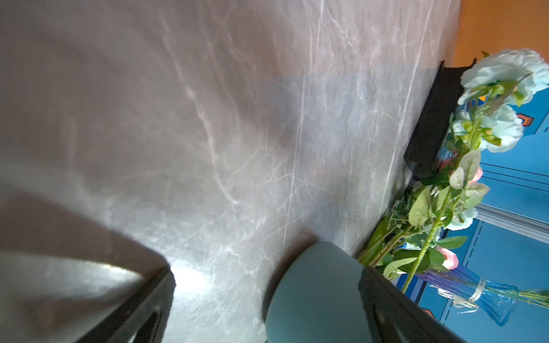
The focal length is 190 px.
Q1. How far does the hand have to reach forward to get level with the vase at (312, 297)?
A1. 23 mm

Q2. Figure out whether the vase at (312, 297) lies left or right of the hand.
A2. Right

